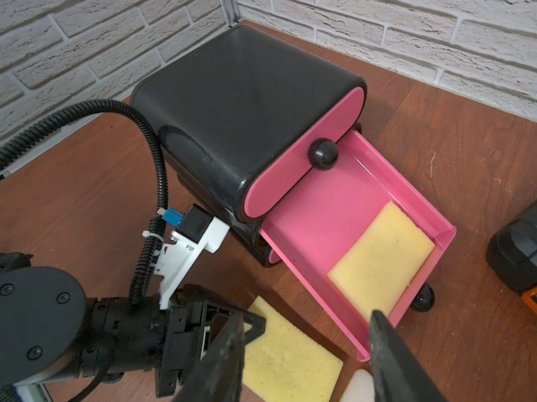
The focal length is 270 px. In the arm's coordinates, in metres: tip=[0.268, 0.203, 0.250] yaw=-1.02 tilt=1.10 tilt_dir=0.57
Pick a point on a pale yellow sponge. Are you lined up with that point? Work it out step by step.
Pale yellow sponge: pixel (291, 370)
Where the gripper would land if it went straight down: (319, 368)
Error right in the picture ≈ -0.029 m
Error up in the picture ≈ -0.002 m
Picture right, in the arm's axes = (cos(yaw), sin(yaw)) = (cos(-1.02), sin(-1.02)) = (0.523, -0.852)
Picture up, in the arm's axes = (-sin(yaw), cos(yaw)) = (0.852, 0.523)
Move = error right · picture right + error up · picture up = -0.029 · (0.523, -0.852) + (-0.002) · (0.852, 0.523) = (-0.017, 0.024) m
Target = tip + move = (0.268, 0.203) + (-0.017, 0.024) = (0.251, 0.227) m
Length of the move = √((-0.017)² + 0.024²) = 0.029 m
Lined up (within 0.02 m)? 0.029 ≥ 0.02, so no
